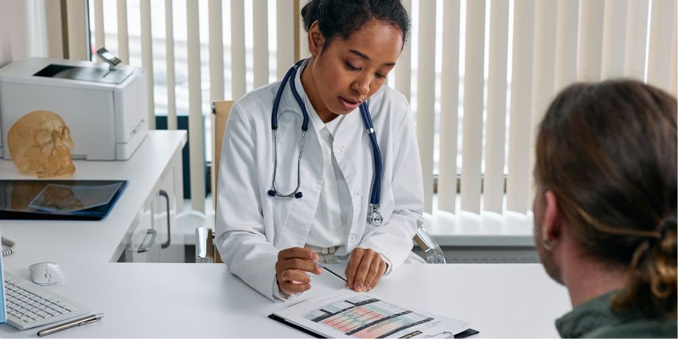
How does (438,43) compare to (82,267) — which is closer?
(82,267)

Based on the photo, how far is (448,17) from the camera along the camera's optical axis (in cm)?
269

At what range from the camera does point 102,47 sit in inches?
99.6

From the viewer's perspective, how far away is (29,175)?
2125 millimetres

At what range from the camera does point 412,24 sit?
107 inches

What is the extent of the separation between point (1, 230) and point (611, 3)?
85.5 inches

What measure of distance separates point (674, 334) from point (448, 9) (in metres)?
2.10

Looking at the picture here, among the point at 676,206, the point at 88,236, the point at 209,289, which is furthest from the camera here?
the point at 88,236

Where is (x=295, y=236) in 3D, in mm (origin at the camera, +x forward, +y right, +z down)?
(1665, -98, 152)

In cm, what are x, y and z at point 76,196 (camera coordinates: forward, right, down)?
(193, -69, 7)

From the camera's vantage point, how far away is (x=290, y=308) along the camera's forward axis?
129 centimetres

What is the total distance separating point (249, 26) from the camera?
8.93 ft

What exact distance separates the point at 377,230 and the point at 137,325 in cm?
61

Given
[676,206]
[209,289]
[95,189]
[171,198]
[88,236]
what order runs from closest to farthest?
[676,206], [209,289], [88,236], [95,189], [171,198]

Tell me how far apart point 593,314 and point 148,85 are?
2.29 metres

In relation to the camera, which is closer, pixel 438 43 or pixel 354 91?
pixel 354 91

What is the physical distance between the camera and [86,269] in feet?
4.84

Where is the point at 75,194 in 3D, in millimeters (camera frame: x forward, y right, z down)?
(1944, -693, 67)

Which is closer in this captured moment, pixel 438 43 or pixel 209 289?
pixel 209 289

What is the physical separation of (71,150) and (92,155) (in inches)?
2.5

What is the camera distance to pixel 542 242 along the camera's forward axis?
2.73ft

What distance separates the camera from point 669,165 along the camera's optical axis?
2.32ft

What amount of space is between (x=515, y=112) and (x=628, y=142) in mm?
2128
